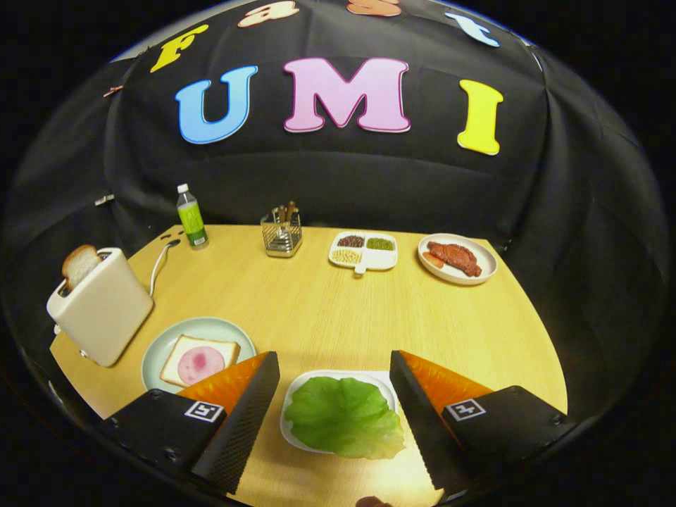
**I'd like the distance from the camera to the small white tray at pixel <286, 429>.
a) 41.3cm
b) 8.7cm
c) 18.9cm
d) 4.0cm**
c) 18.9cm

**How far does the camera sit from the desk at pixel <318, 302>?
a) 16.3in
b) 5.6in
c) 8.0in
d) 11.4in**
a) 16.3in

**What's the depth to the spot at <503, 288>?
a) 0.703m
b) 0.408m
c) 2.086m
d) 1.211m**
b) 0.408m

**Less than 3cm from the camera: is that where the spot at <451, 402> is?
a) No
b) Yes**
a) No

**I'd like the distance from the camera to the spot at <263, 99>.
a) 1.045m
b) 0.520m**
b) 0.520m

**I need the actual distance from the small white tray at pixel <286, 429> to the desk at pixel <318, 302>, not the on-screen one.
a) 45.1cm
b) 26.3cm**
b) 26.3cm

